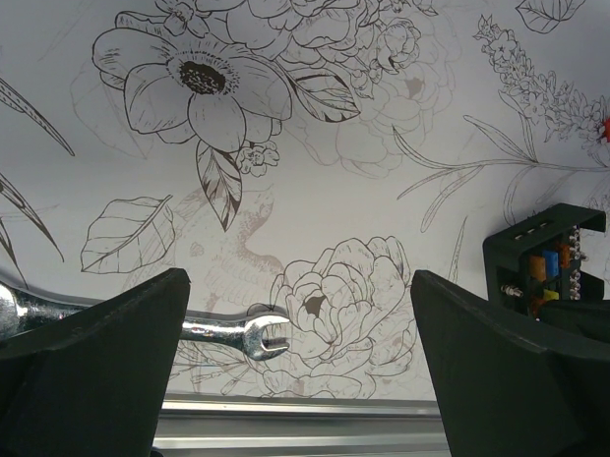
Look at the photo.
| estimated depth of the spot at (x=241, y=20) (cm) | 19.7 |
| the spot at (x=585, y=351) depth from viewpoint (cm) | 6.9 |
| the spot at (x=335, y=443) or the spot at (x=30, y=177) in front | spot at (x=30, y=177) |
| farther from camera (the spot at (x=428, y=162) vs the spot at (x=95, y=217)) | spot at (x=428, y=162) |
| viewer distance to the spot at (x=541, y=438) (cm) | 7.0 |
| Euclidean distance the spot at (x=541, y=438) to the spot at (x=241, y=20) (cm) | 20.8 |
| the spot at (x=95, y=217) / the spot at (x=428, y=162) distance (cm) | 20.5 |
